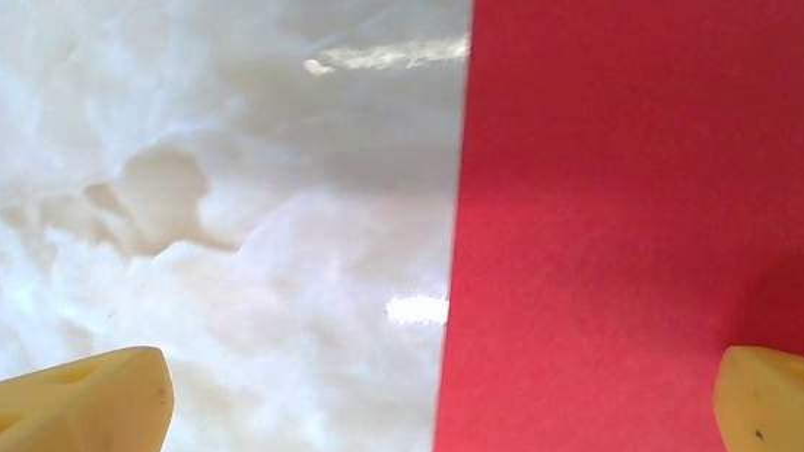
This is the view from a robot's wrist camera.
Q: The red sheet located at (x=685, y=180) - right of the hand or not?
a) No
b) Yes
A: b) Yes
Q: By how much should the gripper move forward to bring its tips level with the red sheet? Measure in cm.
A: 1.4 cm
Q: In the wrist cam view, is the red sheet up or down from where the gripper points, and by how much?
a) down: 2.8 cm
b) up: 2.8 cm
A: b) up: 2.8 cm
